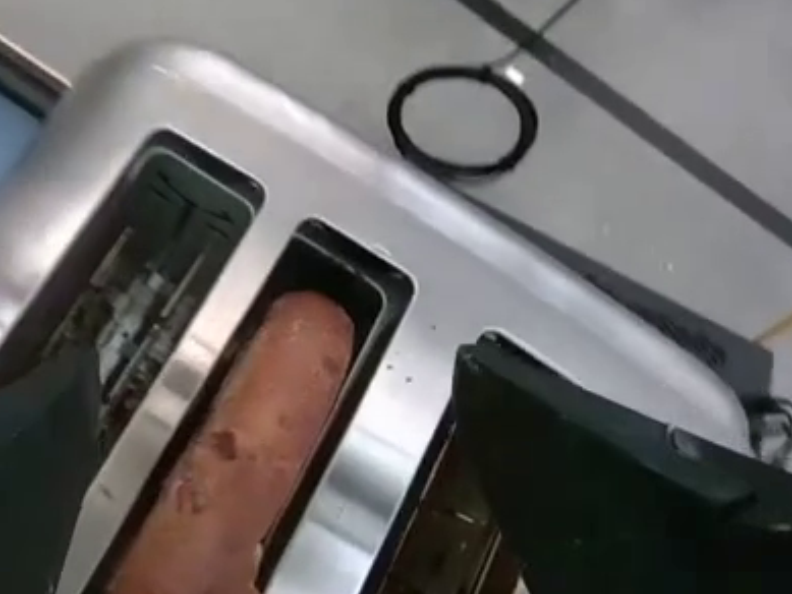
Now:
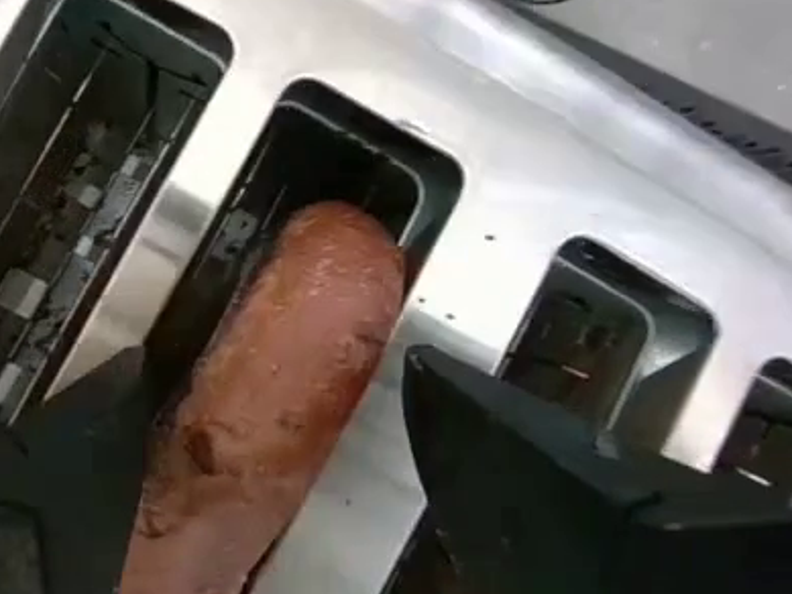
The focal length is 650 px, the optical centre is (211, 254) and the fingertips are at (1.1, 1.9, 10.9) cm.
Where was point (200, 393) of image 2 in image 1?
[222, 410]
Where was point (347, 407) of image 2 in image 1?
[324, 416]
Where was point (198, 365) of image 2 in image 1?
[219, 394]
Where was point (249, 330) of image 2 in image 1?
[252, 365]
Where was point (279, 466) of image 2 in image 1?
[280, 453]
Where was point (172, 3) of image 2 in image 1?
[225, 165]
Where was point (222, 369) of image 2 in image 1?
[236, 393]
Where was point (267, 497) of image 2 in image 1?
[274, 475]
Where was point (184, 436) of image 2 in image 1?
[213, 438]
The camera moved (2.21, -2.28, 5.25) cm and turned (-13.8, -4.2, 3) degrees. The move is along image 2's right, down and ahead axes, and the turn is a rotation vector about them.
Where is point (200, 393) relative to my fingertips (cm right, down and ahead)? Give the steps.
Match in image 1: (222, 410)
Lens distortion: small
Corrected for the turn = (222, 410) rotated by (13.8, 4.2, -3) degrees = (273, 249)
Parallax in y = 249 - 393 = -144 px
Pixels from centre = 249 - 254 = -5 px
Depth = (focal length * move down - pixels from centre * move ahead) / parallax = (650 * (-2.28) - (-5) * 5.25) / (-144) = (-1482 - (-26.25)) / (-144) = -1455.75 / (-144) = 10.1 cm
Right of the camera = (x - centre x) * depth / focal length = (200 - 211) * 10.1 / 650 = -0.2 cm
Down from the camera = (y - centre y) * depth / focal length = (393 - 254) * 10.1 / 650 = 2.2 cm
From the fingertips = (right, down, depth) - fingertips = (-0.2, 2.2, 10.1) - (1.1, 1.9, 10.9) = (-1.3, 0.3, -0.8) cm
Between the fingers? yes
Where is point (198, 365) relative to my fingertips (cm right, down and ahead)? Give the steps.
Match in image 1: (219, 394)
Lens distortion: small
Corrected for the turn = (219, 394) rotated by (13.8, 4.2, -3) degrees = (269, 234)
Parallax in y = 234 - 365 = -131 px
Pixels from centre = 234 - 254 = -20 px
Depth = (focal length * move down - pixels from centre * move ahead) / parallax = (650 * (-2.28) - (-20) * 5.25) / (-131) = (-1482 - (-105)) / (-131) = -1377 / (-131) = 10.5 cm
Right of the camera = (x - centre x) * depth / focal length = (198 - 211) * 10.5 / 650 = -0.2 cm
Down from the camera = (y - centre y) * depth / focal length = (365 - 254) * 10.5 / 650 = 1.8 cm
From the fingertips = (right, down, depth) - fingertips = (-0.2, 1.8, 10.5) - (1.1, 1.9, 10.9) = (-1.3, -0.1, -0.4) cm
Between the fingers? yes
